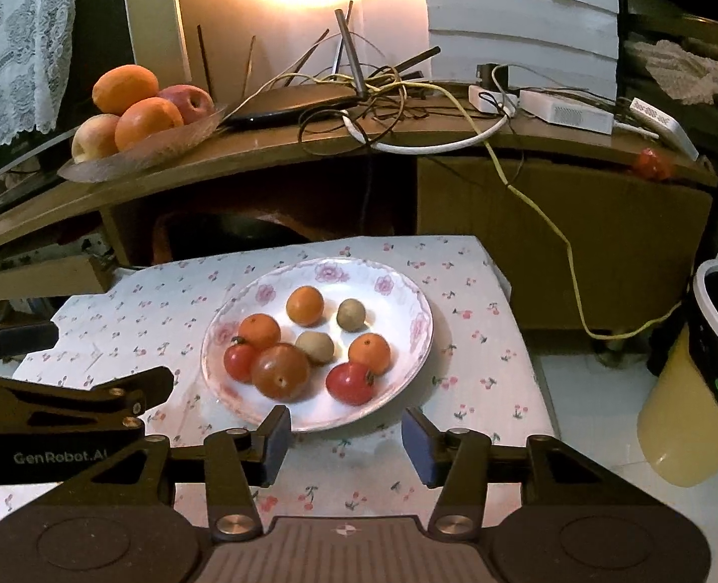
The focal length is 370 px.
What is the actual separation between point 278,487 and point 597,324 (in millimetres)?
471

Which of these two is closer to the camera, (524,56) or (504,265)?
(504,265)

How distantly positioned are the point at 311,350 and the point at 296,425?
64mm

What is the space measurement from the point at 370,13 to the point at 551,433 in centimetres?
72.8

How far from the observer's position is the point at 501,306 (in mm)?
322

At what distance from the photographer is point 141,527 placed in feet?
0.147

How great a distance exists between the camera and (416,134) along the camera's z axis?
0.361 m

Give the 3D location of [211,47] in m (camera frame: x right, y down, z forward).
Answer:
(-0.263, -0.457, 0.541)

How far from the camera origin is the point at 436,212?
1.361 ft

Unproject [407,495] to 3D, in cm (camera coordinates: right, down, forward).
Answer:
(3.0, 12.2, 19.9)

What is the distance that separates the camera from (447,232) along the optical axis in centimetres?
42.8

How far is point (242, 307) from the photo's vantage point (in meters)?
0.323

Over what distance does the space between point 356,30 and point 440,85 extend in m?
0.195

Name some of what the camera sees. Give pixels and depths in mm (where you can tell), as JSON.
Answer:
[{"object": "bin", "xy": [713, 332]}, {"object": "plate", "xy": [411, 292], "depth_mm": 302}, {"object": "fruit dish", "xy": [164, 143], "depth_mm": 346}, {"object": "shelf", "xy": [270, 146], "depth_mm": 366}]

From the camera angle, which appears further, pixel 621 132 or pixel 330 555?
pixel 621 132

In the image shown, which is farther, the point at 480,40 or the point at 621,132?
the point at 480,40

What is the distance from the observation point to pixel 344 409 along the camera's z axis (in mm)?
245

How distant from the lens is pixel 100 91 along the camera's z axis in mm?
341
